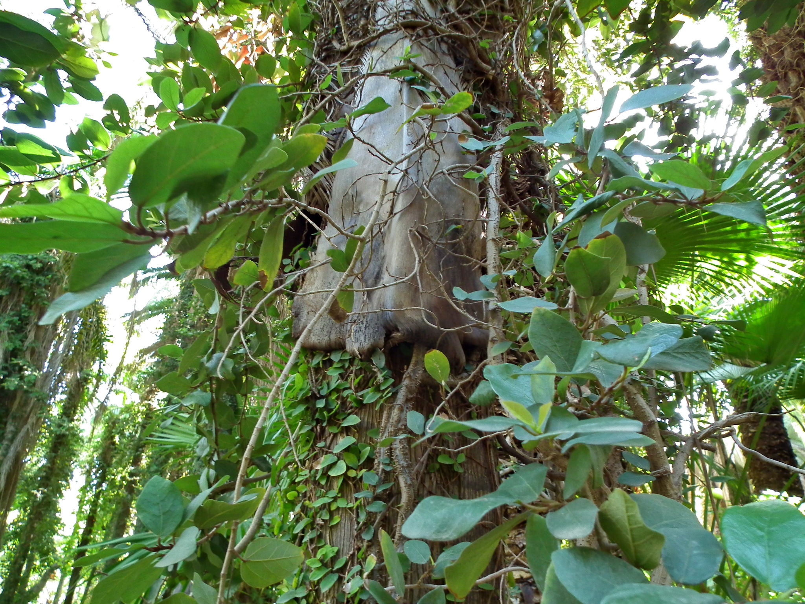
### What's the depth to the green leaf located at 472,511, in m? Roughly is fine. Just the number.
0.41

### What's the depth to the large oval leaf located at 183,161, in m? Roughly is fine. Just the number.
0.41

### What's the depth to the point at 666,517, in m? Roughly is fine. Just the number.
0.44

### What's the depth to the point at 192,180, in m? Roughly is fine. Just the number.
0.43

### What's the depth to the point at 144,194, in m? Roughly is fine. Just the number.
0.41

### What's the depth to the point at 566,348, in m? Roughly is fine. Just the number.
0.48

